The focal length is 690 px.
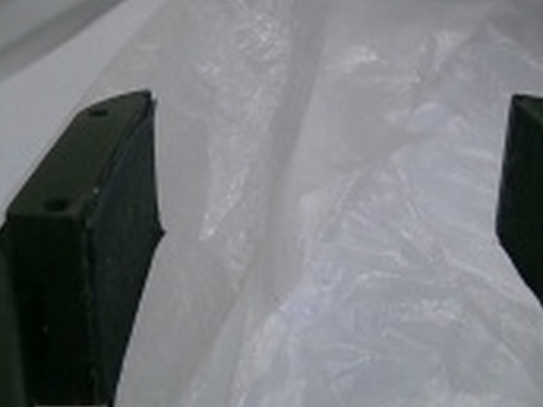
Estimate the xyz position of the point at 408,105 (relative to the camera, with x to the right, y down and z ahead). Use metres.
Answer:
(0.047, -0.034, 0.236)

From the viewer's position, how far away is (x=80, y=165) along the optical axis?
0.266 ft

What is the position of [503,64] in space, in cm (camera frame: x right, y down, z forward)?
(9.0, -5.4, 26.4)

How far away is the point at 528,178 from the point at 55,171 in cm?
6.7

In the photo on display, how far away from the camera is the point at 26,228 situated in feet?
0.236

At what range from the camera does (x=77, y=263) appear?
0.238ft

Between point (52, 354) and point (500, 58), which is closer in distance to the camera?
point (52, 354)

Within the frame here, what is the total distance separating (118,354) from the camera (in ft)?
0.274

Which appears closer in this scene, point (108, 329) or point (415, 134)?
point (108, 329)

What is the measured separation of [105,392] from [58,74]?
13.1 centimetres

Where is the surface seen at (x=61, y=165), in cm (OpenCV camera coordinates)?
(-2.5, -0.5, 8.1)

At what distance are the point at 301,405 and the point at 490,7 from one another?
17.7 cm

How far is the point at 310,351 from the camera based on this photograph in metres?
0.188

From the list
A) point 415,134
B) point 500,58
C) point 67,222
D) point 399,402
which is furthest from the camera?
point 500,58

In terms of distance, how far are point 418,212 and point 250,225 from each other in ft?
0.192

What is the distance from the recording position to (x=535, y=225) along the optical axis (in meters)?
0.099

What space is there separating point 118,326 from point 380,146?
0.506 ft

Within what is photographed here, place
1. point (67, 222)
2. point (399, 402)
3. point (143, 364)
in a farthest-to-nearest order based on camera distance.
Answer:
point (399, 402) > point (143, 364) > point (67, 222)

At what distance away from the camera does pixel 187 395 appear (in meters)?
0.173

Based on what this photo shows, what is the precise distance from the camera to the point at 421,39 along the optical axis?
0.250m

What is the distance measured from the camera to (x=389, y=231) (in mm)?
213

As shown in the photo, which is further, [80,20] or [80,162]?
[80,20]
